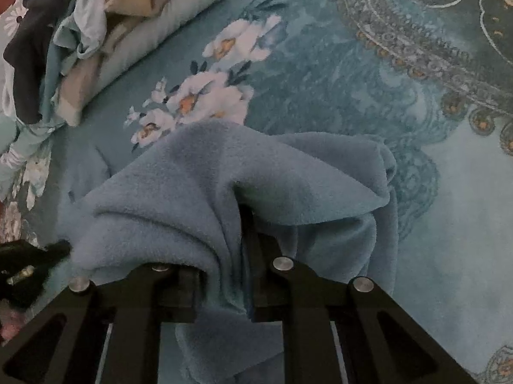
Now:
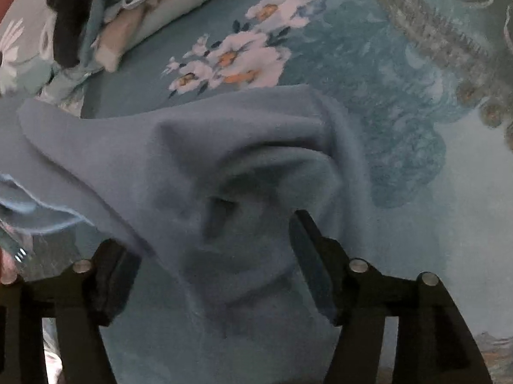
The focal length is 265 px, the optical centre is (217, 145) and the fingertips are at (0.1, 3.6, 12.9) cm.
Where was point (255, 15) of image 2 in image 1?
[212, 53]
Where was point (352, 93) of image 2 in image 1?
[327, 128]
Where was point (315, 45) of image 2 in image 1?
[279, 79]
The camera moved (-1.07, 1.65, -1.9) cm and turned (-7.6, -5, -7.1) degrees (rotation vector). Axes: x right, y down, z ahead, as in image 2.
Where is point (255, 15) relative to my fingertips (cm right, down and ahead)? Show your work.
Match in image 1: (212, 53)
Lens distortion: too large to triangulate
Estimated depth ≈ 28.5 cm
Right of the camera ≈ 4.5 cm
Down from the camera ≈ -15.5 cm
From the fingertips = (right, down, depth) − fingertips = (4.5, -15.5, 28.5) − (0.1, 3.6, 12.9) = (4.4, -19.1, 15.6) cm
Between the fingers? no
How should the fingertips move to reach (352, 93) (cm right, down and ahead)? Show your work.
Match in image 1: (327, 128)
Lens distortion: too large to triangulate
Estimated depth ≈ 19.0 cm
Right of the camera ≈ 10.8 cm
Down from the camera ≈ -4.2 cm
From the fingertips = (right, down, depth) − fingertips = (10.8, -4.2, 19.0) − (0.1, 3.6, 12.9) = (10.7, -7.8, 6.1) cm
Between the fingers? no
